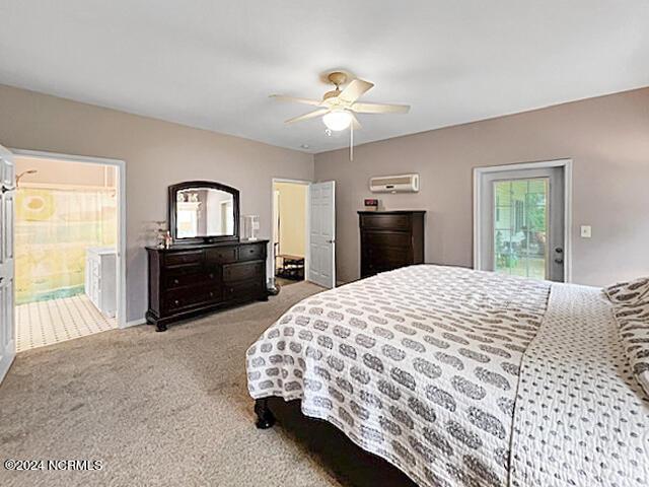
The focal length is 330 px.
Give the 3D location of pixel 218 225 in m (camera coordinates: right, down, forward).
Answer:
(-1.56, -0.26, 4.82)

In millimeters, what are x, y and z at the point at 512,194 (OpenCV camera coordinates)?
(2346, -614, 4086)

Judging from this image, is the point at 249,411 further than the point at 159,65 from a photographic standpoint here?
No

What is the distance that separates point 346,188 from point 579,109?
10.9 feet

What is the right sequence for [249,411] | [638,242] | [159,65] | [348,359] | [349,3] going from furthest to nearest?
1. [638,242]
2. [159,65]
3. [249,411]
4. [349,3]
5. [348,359]

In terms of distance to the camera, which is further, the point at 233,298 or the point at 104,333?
the point at 233,298

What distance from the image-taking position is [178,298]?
3.95 meters

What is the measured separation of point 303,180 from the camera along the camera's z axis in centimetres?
616

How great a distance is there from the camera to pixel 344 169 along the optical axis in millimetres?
5844

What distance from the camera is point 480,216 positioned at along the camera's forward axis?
4.27 metres

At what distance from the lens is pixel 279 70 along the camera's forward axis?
8.97ft

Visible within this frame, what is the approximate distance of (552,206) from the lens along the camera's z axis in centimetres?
378

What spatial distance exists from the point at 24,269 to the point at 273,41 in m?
5.49

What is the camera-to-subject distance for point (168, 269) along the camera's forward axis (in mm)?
3852

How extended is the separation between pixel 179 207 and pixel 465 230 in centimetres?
382

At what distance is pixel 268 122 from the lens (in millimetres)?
4266

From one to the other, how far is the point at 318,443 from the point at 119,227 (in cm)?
336

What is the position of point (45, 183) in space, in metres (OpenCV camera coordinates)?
(-4.51, -0.97, 5.29)

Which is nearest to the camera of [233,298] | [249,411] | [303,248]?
[249,411]

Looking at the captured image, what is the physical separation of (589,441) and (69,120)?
4603 millimetres

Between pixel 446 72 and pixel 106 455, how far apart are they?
11.8 feet

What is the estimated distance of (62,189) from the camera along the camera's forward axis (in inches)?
215

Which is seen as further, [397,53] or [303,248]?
[303,248]
